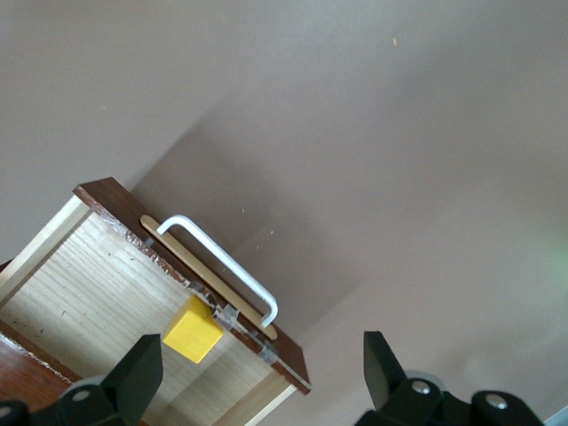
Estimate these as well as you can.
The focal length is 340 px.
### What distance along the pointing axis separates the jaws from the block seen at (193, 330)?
In the gripper's forward direction, the gap from the tips to the block seen at (193, 330) measures 20 centimeters.

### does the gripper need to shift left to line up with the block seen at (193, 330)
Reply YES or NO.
YES

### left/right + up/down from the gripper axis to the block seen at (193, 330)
To line the gripper up with the block seen at (193, 330) in its own frame, it should move 9 centimeters to the left and 9 centimeters down.

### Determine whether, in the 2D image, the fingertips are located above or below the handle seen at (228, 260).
In the 2D image, the fingertips are below the handle seen at (228, 260).

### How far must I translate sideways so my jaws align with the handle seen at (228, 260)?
Relative to the jaws, the side-to-side position of the handle seen at (228, 260) is 5 centimeters to the left.

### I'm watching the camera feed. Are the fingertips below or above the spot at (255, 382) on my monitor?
The fingertips appear above the spot at (255, 382) in the image.

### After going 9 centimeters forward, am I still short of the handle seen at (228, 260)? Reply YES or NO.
YES

